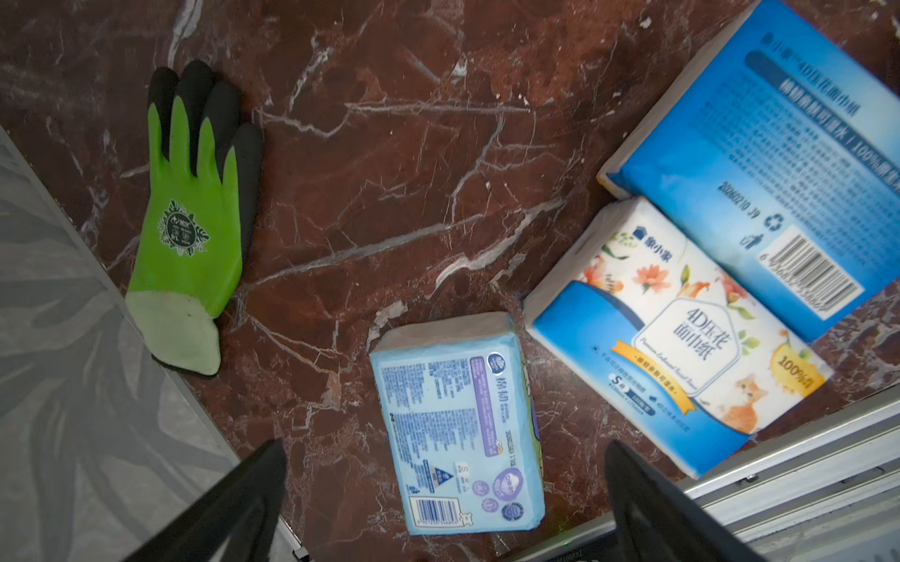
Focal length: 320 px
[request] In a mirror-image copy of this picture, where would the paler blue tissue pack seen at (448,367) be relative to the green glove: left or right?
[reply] left
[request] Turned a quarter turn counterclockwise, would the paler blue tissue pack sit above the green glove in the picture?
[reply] yes
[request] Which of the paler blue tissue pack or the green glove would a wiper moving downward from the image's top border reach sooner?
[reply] the green glove
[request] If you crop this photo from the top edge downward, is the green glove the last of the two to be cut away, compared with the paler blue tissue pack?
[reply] no
